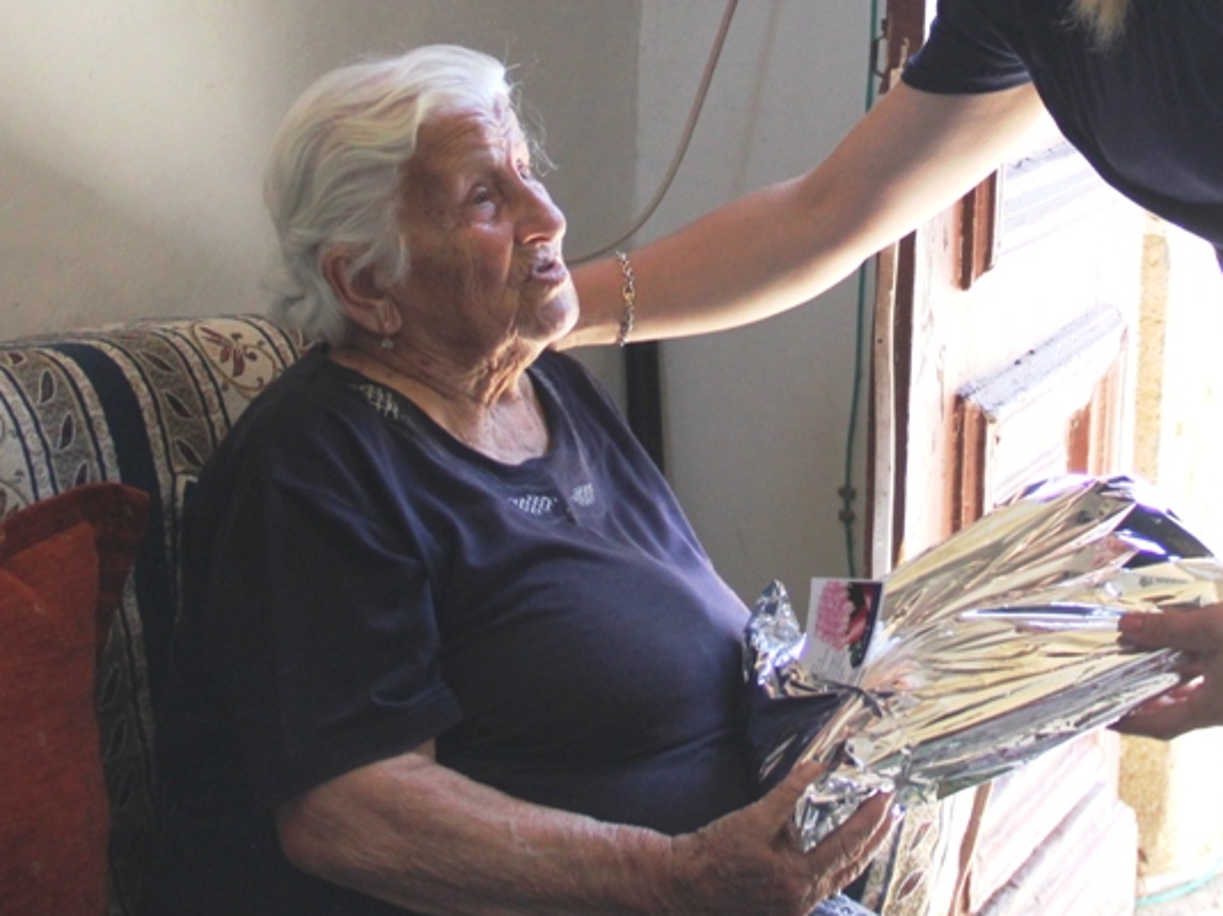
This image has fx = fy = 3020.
If I'm looking through this camera, how far away is the bouquet wrapped in cellophane?
a. 5.65 m b. 3.26 m c. 1.88 m
=> c
